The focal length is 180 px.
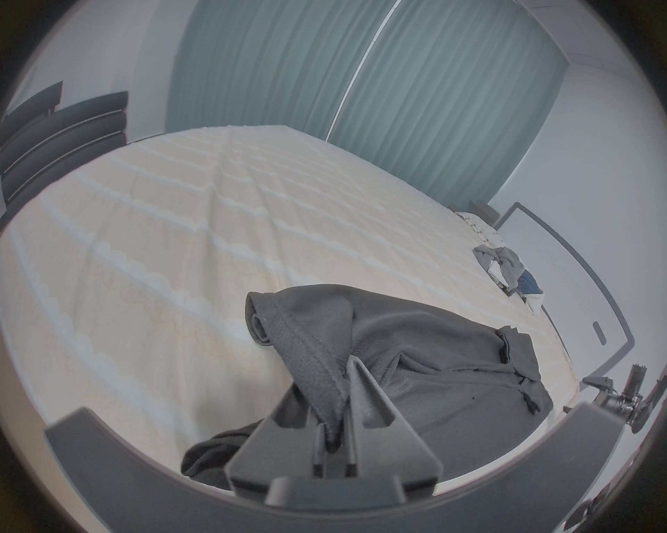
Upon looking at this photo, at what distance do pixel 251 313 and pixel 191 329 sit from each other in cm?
4.6

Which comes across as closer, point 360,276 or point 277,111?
point 360,276

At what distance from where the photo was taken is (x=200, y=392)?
81 millimetres

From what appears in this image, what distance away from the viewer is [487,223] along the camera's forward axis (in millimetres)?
1361

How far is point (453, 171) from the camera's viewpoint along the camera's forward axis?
132.1cm

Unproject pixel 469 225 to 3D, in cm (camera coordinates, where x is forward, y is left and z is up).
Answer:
(118.0, -107.6, 32.7)

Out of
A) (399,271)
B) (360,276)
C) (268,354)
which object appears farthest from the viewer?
(399,271)

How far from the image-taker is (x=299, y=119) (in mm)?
1163

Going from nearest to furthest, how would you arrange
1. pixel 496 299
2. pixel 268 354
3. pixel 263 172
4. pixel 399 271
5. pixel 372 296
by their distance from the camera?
pixel 268 354
pixel 372 296
pixel 399 271
pixel 263 172
pixel 496 299

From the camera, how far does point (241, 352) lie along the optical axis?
0.112 meters

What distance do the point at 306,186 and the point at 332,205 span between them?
73 mm

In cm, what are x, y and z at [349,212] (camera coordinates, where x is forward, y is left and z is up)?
(34.0, -3.3, 10.4)

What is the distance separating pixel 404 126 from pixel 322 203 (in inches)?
55.79

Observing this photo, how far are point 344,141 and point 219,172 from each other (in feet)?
4.456

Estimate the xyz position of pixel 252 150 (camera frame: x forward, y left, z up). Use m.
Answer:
(0.398, 0.208, 0.305)

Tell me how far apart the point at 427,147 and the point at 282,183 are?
152.9 cm

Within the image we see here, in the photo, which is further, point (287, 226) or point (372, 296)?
point (287, 226)

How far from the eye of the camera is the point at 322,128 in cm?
121.3

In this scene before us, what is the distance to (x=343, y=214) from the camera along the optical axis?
1.059 ft

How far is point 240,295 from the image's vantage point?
0.143 m

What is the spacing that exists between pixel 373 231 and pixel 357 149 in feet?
4.373

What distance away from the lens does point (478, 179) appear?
1329 mm

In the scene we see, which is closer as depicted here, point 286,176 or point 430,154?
point 286,176
